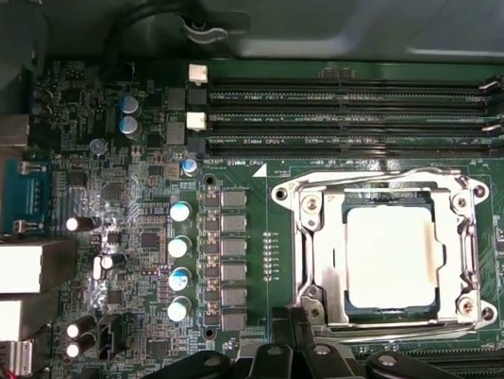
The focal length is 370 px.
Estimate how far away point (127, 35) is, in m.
0.153
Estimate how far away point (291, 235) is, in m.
0.168
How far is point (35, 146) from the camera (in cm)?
14.6
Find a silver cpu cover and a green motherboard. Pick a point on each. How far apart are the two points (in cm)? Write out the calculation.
Silver cpu cover: pixel (386, 246), depth ≈ 16.2 cm
Green motherboard: pixel (126, 182), depth ≈ 16.6 cm
Gap across the image ≈ 11.8 cm
Depth gap = 16.6 − 16.2 = 0.4 cm
Distance = √(gap across the image² + depth gap²) = √(11.8² + 0.4²) = 11.8 cm
